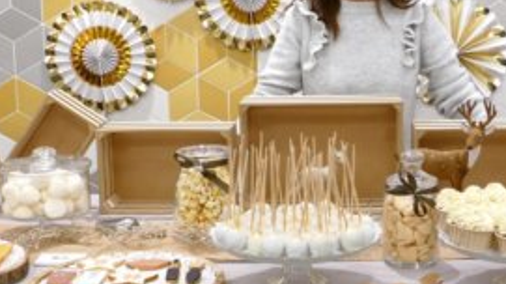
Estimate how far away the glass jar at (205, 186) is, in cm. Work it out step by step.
Edges: (202, 144), (202, 238)
Actual size ≈ 20.1 cm
Size in the image = 238 - 144 = 94 px
Focal length ≈ 870 px
Distance from the camera = focal length * actual size / size in the image = 870 * 20.1 / 94 = 186.0 cm
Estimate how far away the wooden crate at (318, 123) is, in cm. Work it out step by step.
Edges: (245, 98), (397, 168)
Actual size ≈ 39.6 cm
Size in the image = sqrt((397 - 245)^2 + (168 - 98)^2) = 167 px
Distance from the camera = focal length * actual size / size in the image = 870 * 39.6 / 167 = 206.3 cm
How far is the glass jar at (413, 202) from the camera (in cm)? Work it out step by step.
Edges: (411, 150), (409, 270)
Actual size ≈ 23.2 cm
Size in the image = sqrt((411 - 409)^2 + (270 - 150)^2) = 120 px
Distance from the camera = focal length * actual size / size in the image = 870 * 23.2 / 120 = 168.2 cm
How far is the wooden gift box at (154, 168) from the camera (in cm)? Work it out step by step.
Edges: (95, 139), (233, 139)
Actual size ≈ 33.5 cm
Size in the image = 233 - 95 = 138 px
Distance from the camera = focal length * actual size / size in the image = 870 * 33.5 / 138 = 211.2 cm
